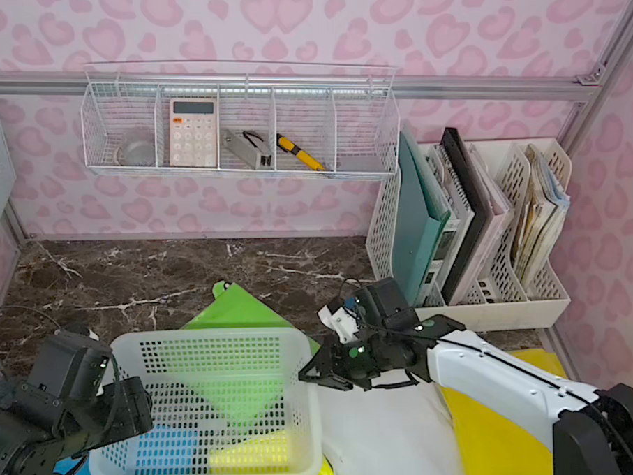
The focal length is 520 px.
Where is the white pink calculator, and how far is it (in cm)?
(193, 127), 96.6 cm
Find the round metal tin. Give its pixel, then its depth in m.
(132, 152), 0.953 m
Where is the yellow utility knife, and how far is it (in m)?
(283, 142), 1.007 m
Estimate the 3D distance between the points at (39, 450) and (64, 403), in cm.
5.0
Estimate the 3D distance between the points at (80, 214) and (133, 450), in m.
0.59
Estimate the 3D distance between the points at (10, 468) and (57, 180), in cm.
85.7
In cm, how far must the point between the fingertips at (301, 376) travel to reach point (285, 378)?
9.1
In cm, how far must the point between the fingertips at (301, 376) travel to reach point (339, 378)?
10.0
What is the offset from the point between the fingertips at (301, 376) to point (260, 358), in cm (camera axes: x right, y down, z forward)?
-6.5, -1.8, 8.0
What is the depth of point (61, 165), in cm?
112.2
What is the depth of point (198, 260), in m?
1.19
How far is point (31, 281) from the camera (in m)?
1.16
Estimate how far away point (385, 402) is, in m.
0.92
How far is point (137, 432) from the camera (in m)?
0.59
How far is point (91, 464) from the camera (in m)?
0.78
